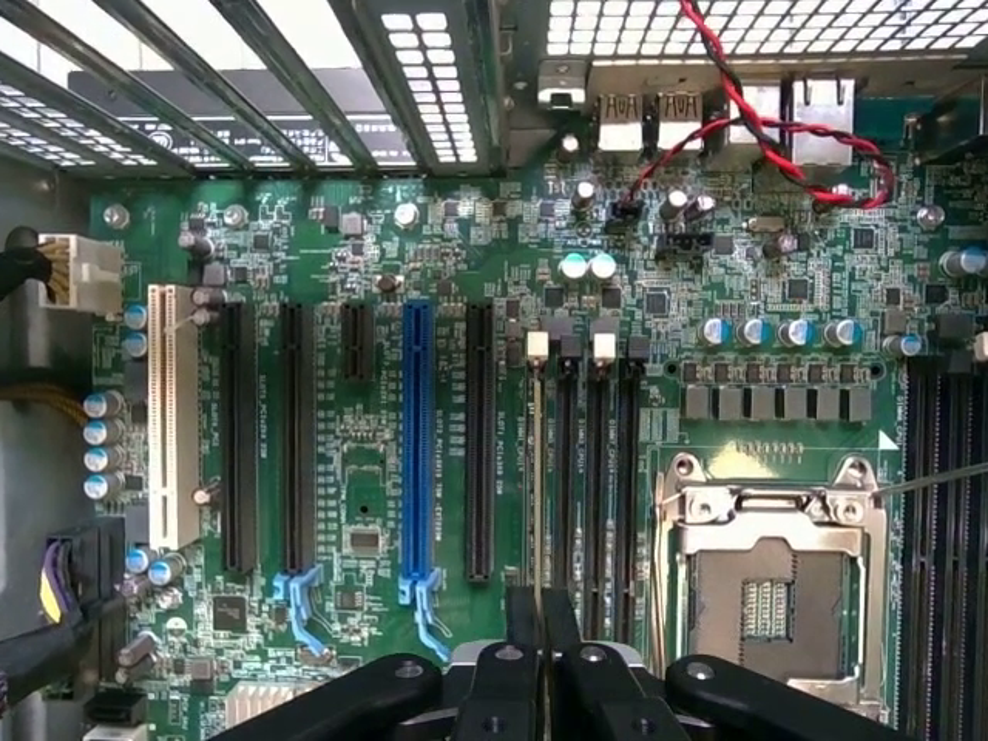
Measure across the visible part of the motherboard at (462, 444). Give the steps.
Actual span ≈ 27.0 cm
Edge pixels: (92, 455), (907, 433)
Span in pixels = sqrt((907 - 92)^2 + (455 - 433)^2) = 815 px
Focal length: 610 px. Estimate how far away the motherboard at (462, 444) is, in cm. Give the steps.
Distance = focal length * actual span / span in pixels = 610 * 27.0 / 815 = 20.2 cm
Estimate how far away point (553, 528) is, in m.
0.20
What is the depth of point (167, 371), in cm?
19.4
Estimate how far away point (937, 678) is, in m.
0.20
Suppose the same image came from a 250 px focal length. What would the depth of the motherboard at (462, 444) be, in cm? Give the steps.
Distance = focal length * actual span / span in pixels = 250 * 27.0 / 815 = 8.3 cm
